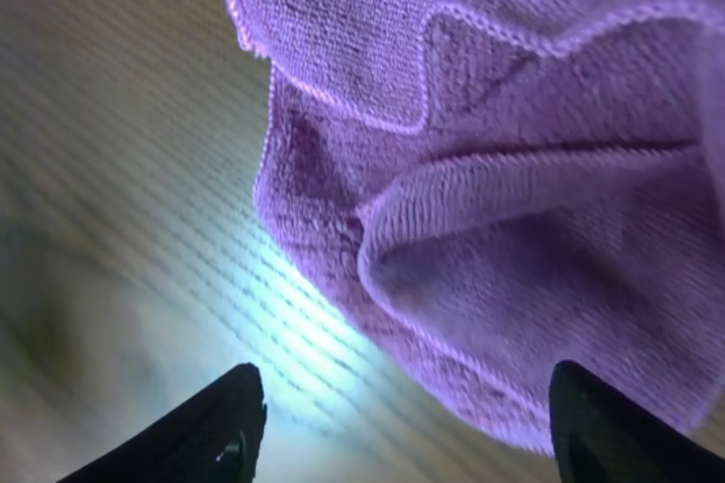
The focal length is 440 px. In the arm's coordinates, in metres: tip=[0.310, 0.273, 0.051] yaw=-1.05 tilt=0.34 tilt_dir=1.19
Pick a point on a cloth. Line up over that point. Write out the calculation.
Cloth: pixel (547, 182)
Where the gripper would land: (428, 331)
Gap right in the image ≈ 0.033 m
Gap up in the image ≈ 0.045 m
Image right, in the arm's axes = (cos(yaw), sin(yaw)) = (cos(-1.05), sin(-1.05)) = (0.498, -0.867)
Image up, in the arm's axes = (-sin(yaw), cos(yaw)) = (0.867, 0.498)
Move = gap right · image right + gap up · image up = 0.033 · (0.498, -0.867) + 0.045 · (0.867, 0.498) = (0.055, -0.006) m
Goal = tip + move = (0.310, 0.273) + (0.055, -0.006) = (0.365, 0.267) m
Distance to move = √(0.055² + (-0.006)²) = 0.055 m
Lined up before moving (within 0.02 m)? 0.055 ≥ 0.02, so no
